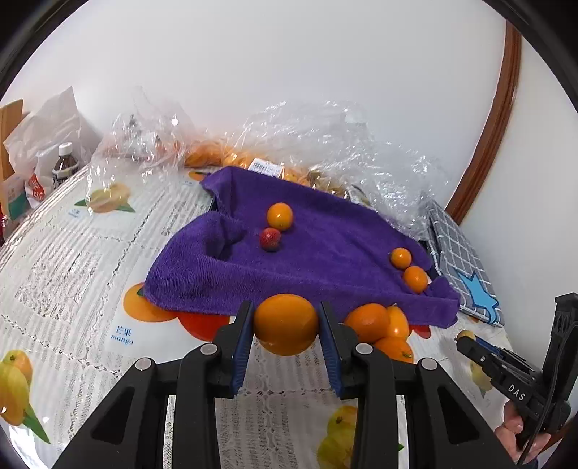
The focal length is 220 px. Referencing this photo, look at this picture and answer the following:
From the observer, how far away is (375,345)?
0.523 feet

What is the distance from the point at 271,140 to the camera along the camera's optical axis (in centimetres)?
38.8

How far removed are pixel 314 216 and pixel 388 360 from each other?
0.29 m

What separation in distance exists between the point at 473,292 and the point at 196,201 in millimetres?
524

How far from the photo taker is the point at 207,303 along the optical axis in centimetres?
15.4

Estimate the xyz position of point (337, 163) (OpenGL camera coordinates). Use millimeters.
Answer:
(104, 174, -414)

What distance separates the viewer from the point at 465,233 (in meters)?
0.57

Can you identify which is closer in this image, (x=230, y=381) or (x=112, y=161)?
(x=230, y=381)

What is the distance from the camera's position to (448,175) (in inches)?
21.64

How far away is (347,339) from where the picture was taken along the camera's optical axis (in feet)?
0.28

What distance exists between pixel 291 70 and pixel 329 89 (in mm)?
94

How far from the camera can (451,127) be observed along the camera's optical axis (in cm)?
44.7

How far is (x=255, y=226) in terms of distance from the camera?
261 mm

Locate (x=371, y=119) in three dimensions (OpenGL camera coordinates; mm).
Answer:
(205, 314, -437)

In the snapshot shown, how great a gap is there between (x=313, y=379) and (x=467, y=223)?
0.76 meters

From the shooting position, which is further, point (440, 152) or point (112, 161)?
point (440, 152)

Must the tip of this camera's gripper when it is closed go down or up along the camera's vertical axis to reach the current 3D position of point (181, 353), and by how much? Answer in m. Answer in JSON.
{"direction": "down", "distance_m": 0.033}

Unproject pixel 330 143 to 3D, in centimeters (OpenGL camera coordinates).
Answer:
(9.3, 22.0, -41.5)

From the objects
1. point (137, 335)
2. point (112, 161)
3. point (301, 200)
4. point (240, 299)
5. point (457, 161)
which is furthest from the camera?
point (457, 161)

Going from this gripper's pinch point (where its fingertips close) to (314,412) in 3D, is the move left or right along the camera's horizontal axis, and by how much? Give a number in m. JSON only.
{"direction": "right", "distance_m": 0.020}

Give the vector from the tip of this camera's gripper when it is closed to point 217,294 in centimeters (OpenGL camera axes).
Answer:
(-4.9, 0.3, -2.3)

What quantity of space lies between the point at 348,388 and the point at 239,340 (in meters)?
0.05

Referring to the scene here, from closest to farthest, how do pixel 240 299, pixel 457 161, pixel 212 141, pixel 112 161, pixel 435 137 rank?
pixel 240 299 < pixel 112 161 < pixel 212 141 < pixel 435 137 < pixel 457 161

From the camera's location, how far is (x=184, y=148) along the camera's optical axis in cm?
29.4

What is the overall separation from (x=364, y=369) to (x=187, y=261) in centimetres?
13.1

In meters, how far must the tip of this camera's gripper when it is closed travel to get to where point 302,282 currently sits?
0.04
